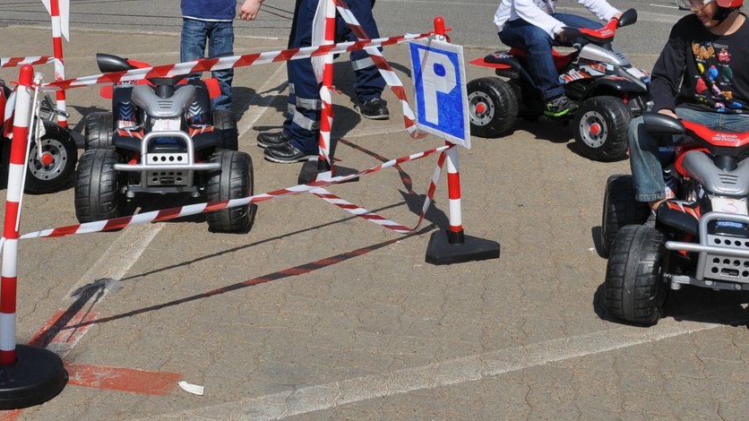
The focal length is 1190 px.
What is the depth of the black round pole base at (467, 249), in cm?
557.8
